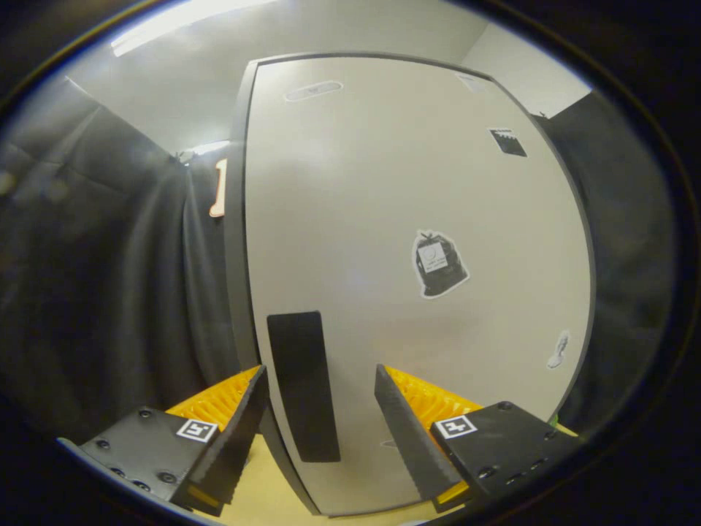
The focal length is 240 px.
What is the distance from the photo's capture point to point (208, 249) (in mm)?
687

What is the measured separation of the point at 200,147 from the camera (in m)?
0.80

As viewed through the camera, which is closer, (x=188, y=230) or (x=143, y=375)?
(x=143, y=375)

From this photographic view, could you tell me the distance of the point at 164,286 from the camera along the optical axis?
0.59m

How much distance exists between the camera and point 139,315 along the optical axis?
46.9 cm

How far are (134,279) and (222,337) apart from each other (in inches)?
13.64

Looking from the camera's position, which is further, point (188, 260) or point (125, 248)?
point (188, 260)

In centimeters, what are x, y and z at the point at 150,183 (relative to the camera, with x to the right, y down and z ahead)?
(-66.1, -32.2, 55.0)

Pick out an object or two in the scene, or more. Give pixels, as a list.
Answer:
- shoe cabinet door [380,220]

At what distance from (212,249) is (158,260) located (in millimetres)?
195

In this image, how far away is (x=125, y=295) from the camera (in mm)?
446

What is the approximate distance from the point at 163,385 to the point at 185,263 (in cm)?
47.6

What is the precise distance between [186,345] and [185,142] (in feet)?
3.38

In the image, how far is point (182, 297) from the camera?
638 millimetres

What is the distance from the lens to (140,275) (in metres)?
0.51

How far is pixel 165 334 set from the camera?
1.787 feet

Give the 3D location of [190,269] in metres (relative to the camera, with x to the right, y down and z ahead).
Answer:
(-0.532, 0.019, 0.670)
